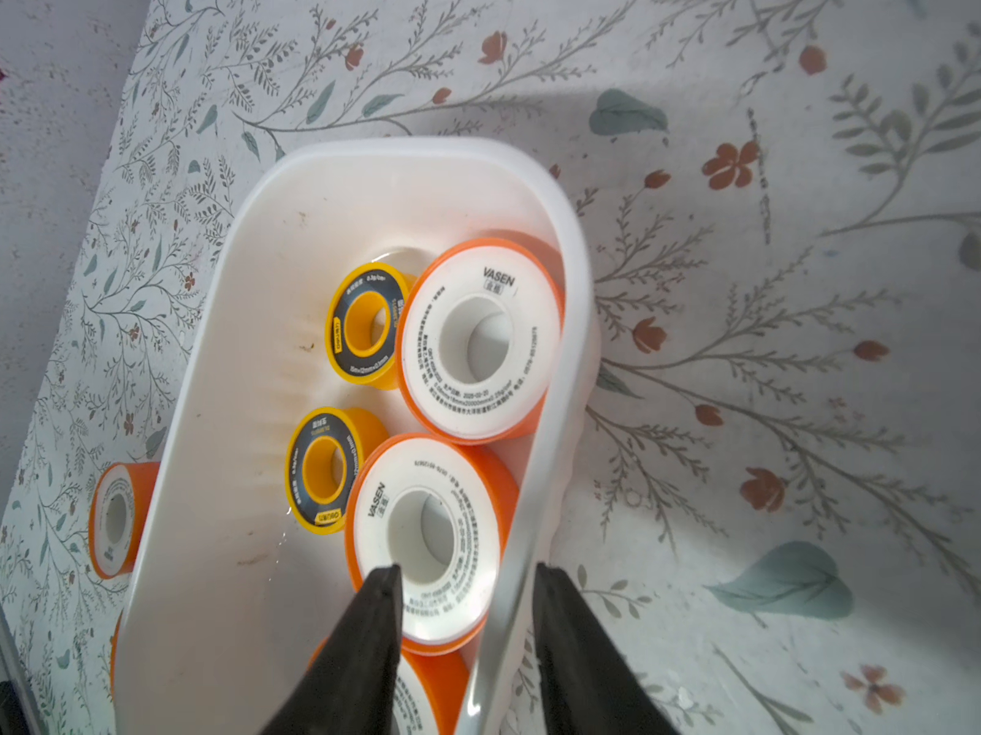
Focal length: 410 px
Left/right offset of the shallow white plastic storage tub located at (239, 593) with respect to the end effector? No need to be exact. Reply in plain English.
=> Looks like 12 centimetres to the left.
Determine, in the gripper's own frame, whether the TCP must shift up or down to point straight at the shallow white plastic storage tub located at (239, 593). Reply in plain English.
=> To aim directly at the shallow white plastic storage tub located at (239, 593), the end effector must shift, in its own frame, down.
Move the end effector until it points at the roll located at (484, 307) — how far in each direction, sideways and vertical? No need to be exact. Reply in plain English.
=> Jog 1 centimetre to the right and 3 centimetres up.
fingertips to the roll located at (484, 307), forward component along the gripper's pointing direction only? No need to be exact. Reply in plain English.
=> That'd be 9 centimetres.
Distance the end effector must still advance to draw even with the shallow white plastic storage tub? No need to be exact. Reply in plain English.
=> About 8 centimetres, forward only.
